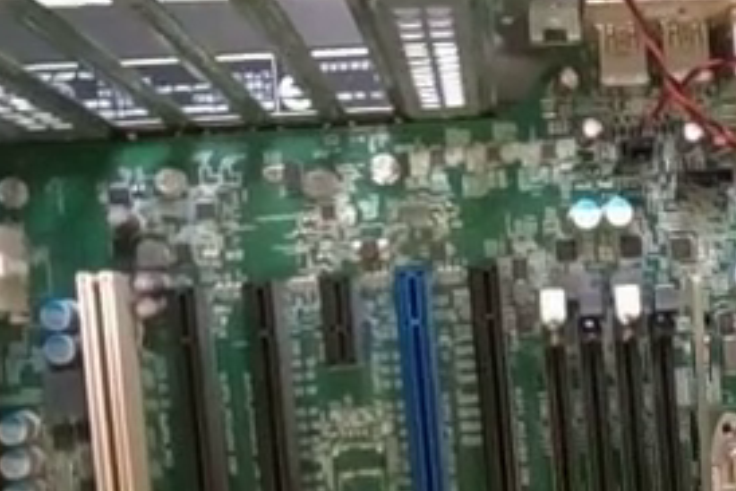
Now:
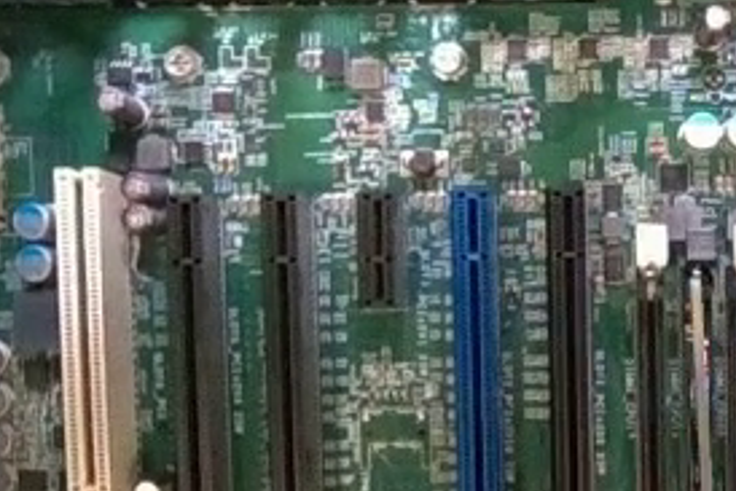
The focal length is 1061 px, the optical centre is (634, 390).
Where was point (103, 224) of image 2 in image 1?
[118, 314]
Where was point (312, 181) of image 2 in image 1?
[281, 268]
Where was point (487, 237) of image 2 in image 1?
[425, 305]
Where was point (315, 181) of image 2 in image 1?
[283, 268]
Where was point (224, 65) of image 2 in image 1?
[203, 182]
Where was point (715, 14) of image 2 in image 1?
[591, 125]
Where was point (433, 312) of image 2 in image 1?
[384, 366]
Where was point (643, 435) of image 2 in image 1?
[556, 452]
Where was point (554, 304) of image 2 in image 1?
[480, 354]
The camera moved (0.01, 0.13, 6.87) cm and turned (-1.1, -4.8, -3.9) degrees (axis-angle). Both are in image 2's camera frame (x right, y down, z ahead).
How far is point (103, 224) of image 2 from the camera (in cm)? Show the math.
Match in image 1: (118, 314)
Lens distortion: small
Corrected for the turn = (118, 314) rotated by (1.1, 4.8, 3.9) degrees = (230, 266)
Shift in x = 230 - 103 = 127 px
Pixels from centre = 230 - 634 = -404 px
Depth = (focal length × move right - pixels from centre × move ahead) / shift = (1061 × 0.01 - (-404) × 6.87) / 127 = (10.61 - (-2775.48)) / 127 = 2786.09 / 127 = 21.9 cm
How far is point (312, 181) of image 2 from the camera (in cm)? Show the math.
Match in image 1: (281, 268)
Lens distortion: small
Corrected for the turn = (281, 268) rotated by (1.1, 4.8, 3.9) degrees = (386, 230)
Shift in x = 386 - 312 = 74 px
Pixels from centre = 386 - 634 = -248 px
Depth = (focal length × move right - pixels from centre × move ahead) / shift = (1061 × 0.01 - (-248) × 6.87) / 74 = (10.61 - (-1703.76)) / 74 = 1714.37 / 74 = 23.2 cm
